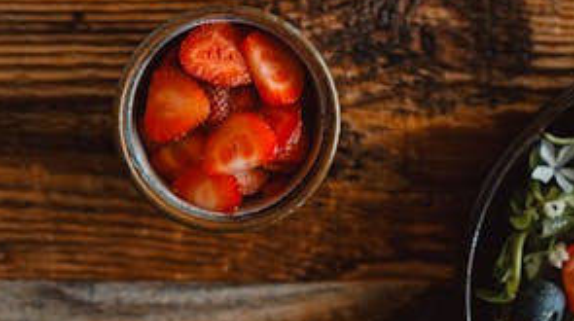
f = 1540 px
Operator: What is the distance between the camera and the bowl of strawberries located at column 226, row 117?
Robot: ~523 millimeters
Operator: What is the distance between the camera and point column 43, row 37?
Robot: ~563 millimeters
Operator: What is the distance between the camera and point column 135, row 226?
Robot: ~562 millimeters
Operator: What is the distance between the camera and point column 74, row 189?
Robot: ~561 millimeters
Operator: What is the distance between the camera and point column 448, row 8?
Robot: ~560 millimeters
